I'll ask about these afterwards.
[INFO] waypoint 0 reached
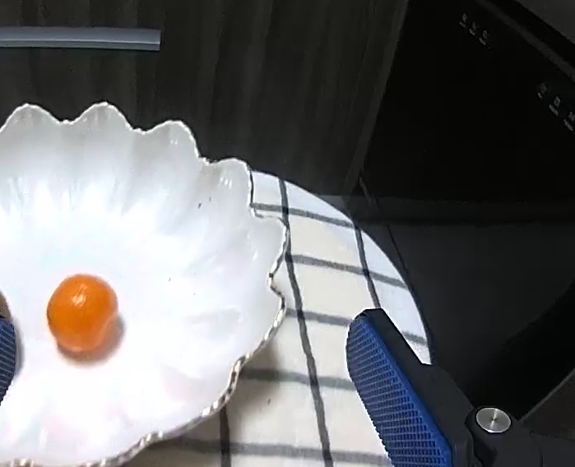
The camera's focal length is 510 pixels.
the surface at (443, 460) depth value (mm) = 75
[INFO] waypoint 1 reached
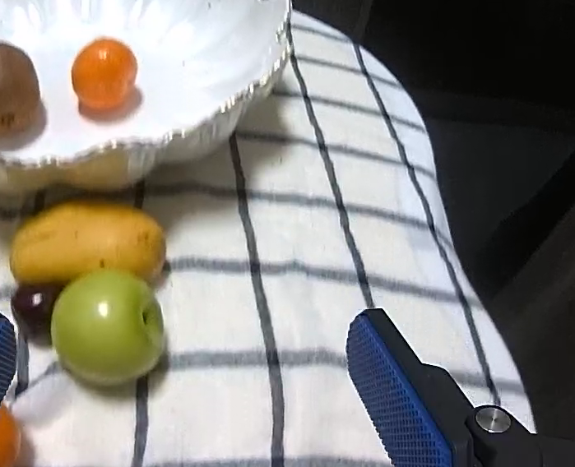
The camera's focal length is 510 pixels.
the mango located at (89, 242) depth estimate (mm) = 218
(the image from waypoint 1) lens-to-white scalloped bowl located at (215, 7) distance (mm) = 369
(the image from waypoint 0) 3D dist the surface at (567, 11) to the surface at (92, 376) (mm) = 529
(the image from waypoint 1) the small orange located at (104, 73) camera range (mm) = 281
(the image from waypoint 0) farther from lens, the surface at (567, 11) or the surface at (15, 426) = surface at (567, 11)
